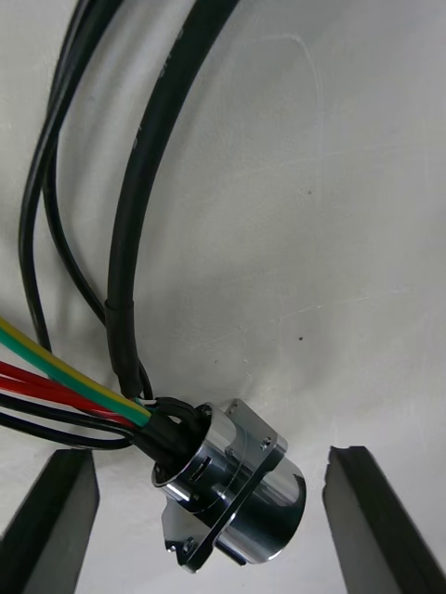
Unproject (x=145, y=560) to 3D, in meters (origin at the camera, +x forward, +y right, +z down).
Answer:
(0.140, -0.029, 0.103)

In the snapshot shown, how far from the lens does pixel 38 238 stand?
0.226ft

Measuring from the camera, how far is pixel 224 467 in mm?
76

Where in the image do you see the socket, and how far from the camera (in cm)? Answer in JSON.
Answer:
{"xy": [237, 492], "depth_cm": 7.5}

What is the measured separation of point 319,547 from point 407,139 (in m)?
0.176

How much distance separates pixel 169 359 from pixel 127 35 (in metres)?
0.066

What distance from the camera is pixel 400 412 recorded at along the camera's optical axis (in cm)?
12.4

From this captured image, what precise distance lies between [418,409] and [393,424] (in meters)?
0.010

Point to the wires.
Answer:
(65, 371)

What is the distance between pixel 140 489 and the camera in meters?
0.116

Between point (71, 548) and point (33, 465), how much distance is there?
0.026m

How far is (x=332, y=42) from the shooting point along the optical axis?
0.063 m

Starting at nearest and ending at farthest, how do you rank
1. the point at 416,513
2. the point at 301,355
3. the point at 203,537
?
the point at 203,537, the point at 301,355, the point at 416,513

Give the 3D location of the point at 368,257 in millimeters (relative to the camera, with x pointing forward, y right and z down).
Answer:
(88, 36, -9)

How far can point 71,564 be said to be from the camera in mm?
84

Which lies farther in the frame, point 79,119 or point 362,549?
point 362,549

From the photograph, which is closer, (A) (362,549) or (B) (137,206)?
(B) (137,206)

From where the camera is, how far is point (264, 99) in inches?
2.56

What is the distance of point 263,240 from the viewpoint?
0.261 feet
